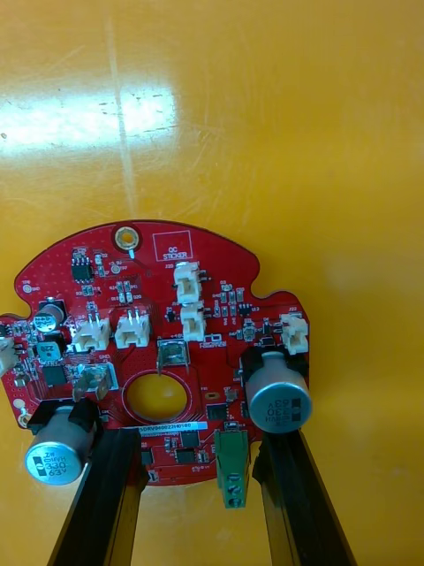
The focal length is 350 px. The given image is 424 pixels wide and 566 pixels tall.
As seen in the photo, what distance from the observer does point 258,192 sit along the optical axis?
0.327ft

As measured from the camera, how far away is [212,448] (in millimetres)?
110

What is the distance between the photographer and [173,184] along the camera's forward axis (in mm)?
100

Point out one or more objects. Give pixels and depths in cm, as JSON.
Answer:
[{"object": "round red circuit board", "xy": [149, 265], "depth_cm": 9.4}]

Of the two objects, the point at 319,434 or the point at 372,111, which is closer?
the point at 372,111

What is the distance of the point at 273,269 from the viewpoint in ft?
0.342

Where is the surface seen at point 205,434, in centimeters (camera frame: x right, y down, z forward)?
(0.1, 5.0, 10.9)

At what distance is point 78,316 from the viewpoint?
0.098 meters

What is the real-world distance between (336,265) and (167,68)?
0.241 feet

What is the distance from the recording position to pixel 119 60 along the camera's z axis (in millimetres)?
93

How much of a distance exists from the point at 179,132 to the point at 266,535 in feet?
0.462

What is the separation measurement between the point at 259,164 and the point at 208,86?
25mm

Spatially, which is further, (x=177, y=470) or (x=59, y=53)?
(x=177, y=470)

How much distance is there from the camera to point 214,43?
92 millimetres

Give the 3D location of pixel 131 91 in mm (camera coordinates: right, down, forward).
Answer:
(-20, -50, 95)

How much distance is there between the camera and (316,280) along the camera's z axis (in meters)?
0.105

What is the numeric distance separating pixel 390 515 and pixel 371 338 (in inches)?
2.68
